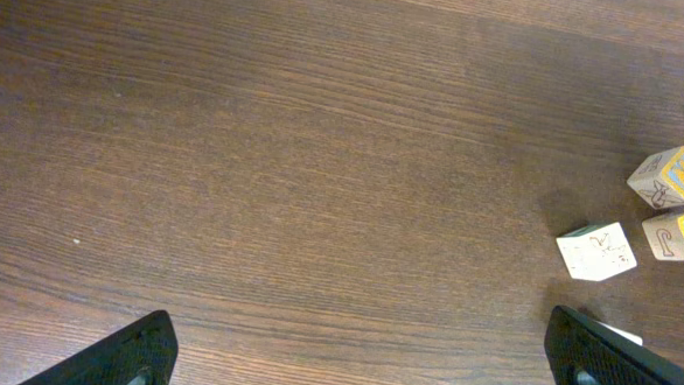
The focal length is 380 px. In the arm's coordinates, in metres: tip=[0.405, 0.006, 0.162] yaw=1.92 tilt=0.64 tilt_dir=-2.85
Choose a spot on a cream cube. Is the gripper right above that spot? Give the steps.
Cream cube: pixel (594, 247)
Spot straight below the gripper: (352, 290)
Error right in the picture ≈ 0.156 m
Error up in the picture ≈ 0.030 m
Picture right, in the arm's axes = (cos(yaw), sin(yaw)) = (cos(1.92), sin(1.92)) = (-0.342, 0.940)
Picture up, in the arm's axes = (-sin(yaw), cos(yaw)) = (-0.940, -0.342)
Move = error right * picture right + error up * picture up = 0.156 * (-0.342, 0.940) + 0.030 * (-0.940, -0.342) = (-0.082, 0.136) m
Goal = tip + move = (0.405, 0.006) + (-0.082, 0.136) = (0.323, 0.142) m
Length of the move = sqrt((-0.082)^2 + 0.136^2) = 0.159 m
Lined up (within 0.02 m)? 0.159 >= 0.02, so no
